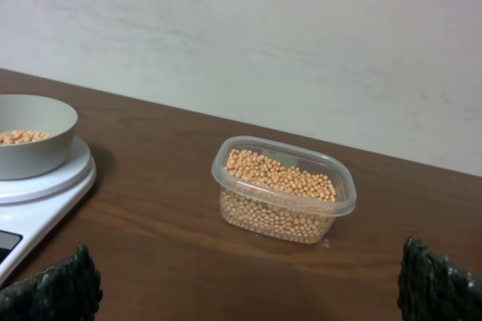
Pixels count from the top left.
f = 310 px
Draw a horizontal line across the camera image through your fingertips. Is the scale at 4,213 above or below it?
The scale at 4,213 appears above the fingertips in the camera image.
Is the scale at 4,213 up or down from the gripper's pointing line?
You'd move down.
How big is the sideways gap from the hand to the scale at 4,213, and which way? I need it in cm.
It's 22.3 cm left.
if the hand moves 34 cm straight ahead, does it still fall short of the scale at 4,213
Nope
